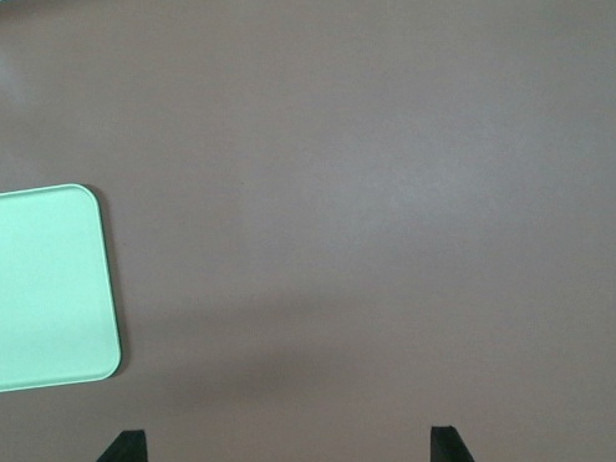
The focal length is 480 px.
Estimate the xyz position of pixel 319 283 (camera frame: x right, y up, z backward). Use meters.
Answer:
(0.015, -0.070, -0.635)

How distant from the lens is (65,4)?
0.661 metres

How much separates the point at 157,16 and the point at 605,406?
0.783m

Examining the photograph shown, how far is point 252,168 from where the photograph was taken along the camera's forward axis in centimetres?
64.2

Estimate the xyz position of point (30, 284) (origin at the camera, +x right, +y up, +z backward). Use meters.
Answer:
(-0.376, -0.073, -0.655)

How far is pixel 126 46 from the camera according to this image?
65.4 cm

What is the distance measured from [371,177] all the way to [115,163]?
0.341 meters

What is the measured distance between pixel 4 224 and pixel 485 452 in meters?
0.717

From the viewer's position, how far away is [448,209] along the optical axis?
625mm

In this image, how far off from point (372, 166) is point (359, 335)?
0.223 m

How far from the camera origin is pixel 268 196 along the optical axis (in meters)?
0.640

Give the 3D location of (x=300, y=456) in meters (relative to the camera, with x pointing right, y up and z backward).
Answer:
(-0.010, -0.306, -0.635)

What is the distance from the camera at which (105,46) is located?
0.656 meters

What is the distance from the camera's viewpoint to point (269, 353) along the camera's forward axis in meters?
0.639

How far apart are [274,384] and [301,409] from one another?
0.164 ft

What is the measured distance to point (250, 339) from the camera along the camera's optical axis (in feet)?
2.102

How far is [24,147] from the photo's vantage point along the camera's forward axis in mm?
662

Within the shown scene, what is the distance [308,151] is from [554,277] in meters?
0.361
